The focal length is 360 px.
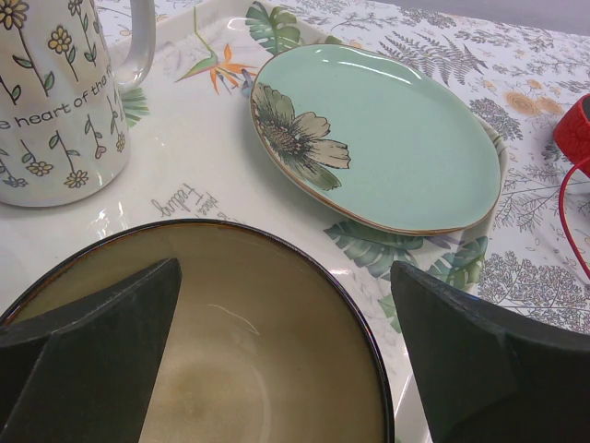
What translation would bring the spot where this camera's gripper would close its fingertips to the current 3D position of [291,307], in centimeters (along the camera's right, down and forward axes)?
(0.3, 2.1, 1.9)

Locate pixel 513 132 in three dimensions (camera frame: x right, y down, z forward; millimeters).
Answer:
(225, -92, 358)

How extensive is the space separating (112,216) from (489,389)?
7.75 inches

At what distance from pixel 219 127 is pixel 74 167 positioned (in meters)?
0.108

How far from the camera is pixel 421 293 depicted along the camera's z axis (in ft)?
0.382

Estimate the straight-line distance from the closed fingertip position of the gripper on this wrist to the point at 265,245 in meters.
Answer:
0.024

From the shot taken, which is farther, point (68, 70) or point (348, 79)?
point (348, 79)

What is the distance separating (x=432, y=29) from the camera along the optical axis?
0.448 metres

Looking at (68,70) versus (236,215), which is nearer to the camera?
(68,70)

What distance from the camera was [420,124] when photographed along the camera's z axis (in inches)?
11.99

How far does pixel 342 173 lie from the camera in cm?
25.1

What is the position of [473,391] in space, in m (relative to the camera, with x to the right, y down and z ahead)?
(0.044, 0.039, 0.085)

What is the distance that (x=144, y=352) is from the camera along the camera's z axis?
115mm

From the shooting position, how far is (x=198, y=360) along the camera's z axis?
0.537 feet

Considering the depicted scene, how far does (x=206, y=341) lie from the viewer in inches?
6.61

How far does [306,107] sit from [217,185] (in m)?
0.102

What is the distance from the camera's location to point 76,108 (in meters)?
0.165

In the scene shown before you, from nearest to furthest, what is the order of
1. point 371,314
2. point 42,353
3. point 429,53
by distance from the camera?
point 42,353 < point 371,314 < point 429,53

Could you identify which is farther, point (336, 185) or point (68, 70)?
point (336, 185)

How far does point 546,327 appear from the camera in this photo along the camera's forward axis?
8.2cm

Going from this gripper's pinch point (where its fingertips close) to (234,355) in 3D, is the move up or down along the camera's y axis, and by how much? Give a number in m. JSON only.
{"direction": "down", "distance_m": 0.043}

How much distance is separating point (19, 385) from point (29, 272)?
0.460 feet

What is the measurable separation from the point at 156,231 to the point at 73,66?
0.256 ft

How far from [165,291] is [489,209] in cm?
21.6

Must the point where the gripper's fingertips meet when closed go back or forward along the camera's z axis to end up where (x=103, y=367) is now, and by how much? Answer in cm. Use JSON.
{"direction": "back", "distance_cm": 5.9}

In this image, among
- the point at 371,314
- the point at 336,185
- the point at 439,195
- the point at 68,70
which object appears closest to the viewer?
the point at 68,70

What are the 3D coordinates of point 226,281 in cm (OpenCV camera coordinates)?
(-2.9, 2.7, 17.3)
